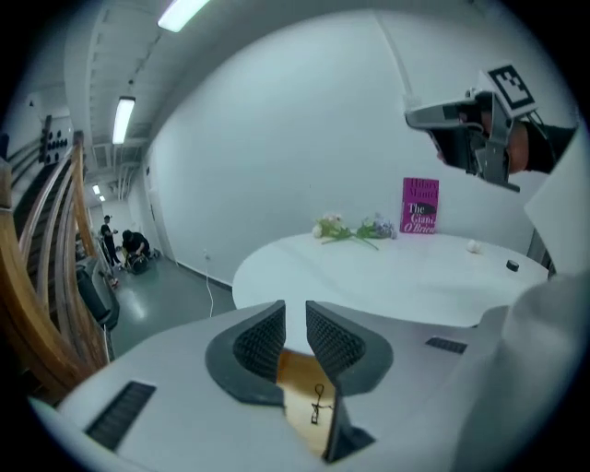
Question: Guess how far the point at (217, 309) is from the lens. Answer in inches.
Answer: 45 inches

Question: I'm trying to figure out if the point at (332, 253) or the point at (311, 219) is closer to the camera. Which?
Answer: the point at (332, 253)

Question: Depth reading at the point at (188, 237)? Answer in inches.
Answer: 59 inches

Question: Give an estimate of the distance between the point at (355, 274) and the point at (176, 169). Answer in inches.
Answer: 78 inches

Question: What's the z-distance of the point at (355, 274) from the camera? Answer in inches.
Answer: 13 inches

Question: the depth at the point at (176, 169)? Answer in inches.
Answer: 49 inches

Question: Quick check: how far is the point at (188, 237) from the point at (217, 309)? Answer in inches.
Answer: 38 inches

